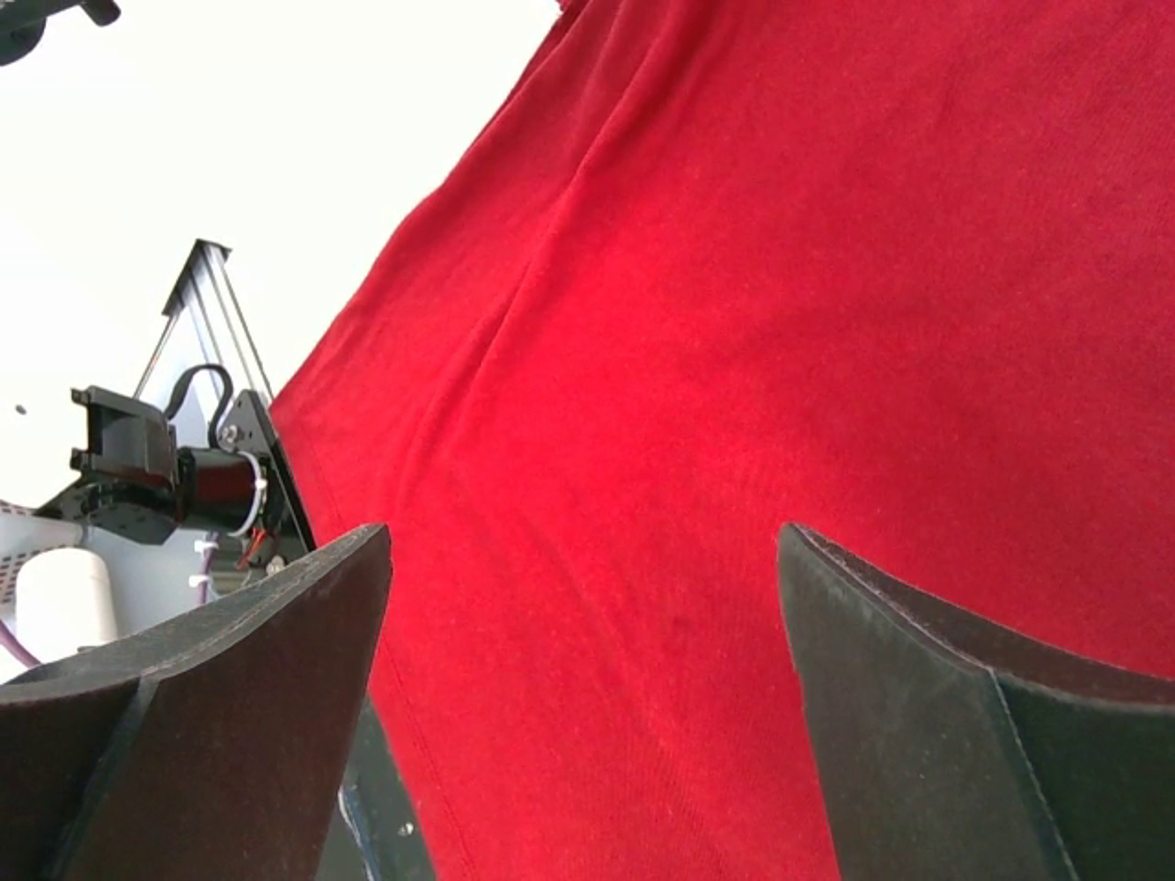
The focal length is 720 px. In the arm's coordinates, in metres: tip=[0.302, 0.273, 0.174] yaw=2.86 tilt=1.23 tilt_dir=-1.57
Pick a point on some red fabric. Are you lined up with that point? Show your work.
Red fabric: at (768, 265)
Spot straight below the gripper: (848, 584)
Gap right in the image: about -0.020 m
Gap up in the image: about 0.135 m
Image right, in the arm's axes = (cos(yaw), sin(yaw)) = (cos(2.86), sin(2.86)) = (-0.961, 0.278)
Image up, in the arm's axes = (-sin(yaw), cos(yaw)) = (-0.278, -0.961)
Move = gap right * image right + gap up * image up = -0.020 * (-0.961, 0.278) + 0.135 * (-0.278, -0.961) = (-0.018, -0.135) m
Goal = tip + move = (0.302, 0.273) + (-0.018, -0.135) = (0.284, 0.138) m
Length of the move = sqrt((-0.018)^2 + (-0.135)^2) = 0.136 m
Lined up (within 0.02 m)? 0.136 >= 0.02, so no
